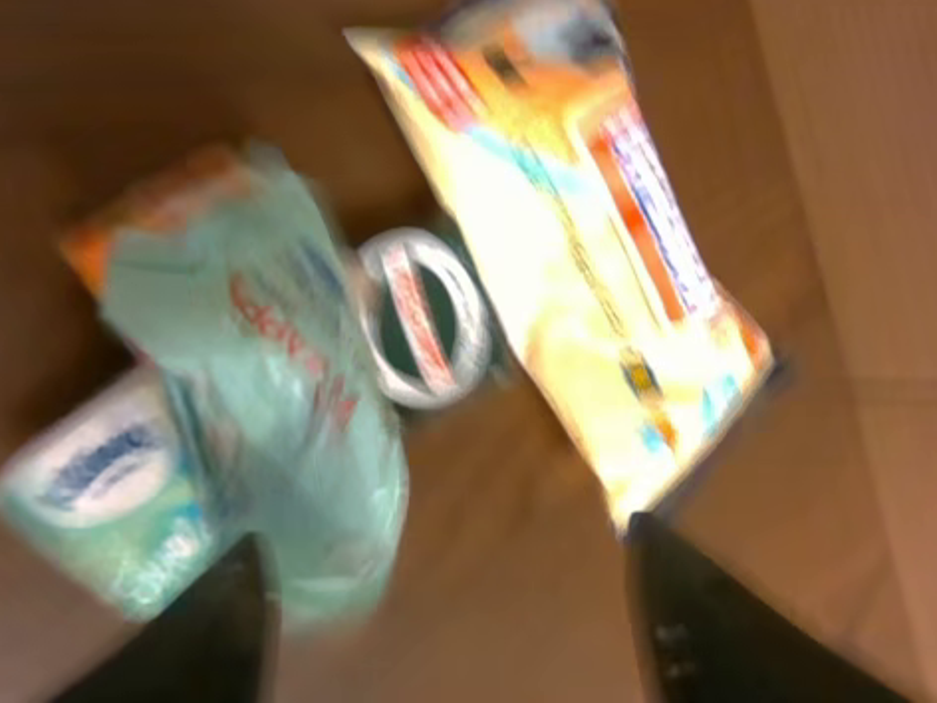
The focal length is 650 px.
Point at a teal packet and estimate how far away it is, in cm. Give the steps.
Position in the image: (227, 296)
Opposite edges: (180, 204), (383, 584)
Apparent size = sqrt((383 - 180)^2 + (584 - 204)^2) = 431 px
Physical size: about 12.2 cm
Distance from the camera = focal length * physical size / apparent size = 650 * 12.2 / 431 = 18.4 cm
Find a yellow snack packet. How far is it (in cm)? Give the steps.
Position in the image: (642, 348)
Opposite edges: (483, 281), (667, 184)
Apparent size = sqrt((667 - 483)^2 + (281 - 184)^2) = 208 px
Physical size: about 7.9 cm
Distance from the camera = focal length * physical size / apparent size = 650 * 7.9 / 208 = 24.7 cm
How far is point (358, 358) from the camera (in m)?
0.19
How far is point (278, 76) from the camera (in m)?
0.23
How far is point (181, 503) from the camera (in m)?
0.17
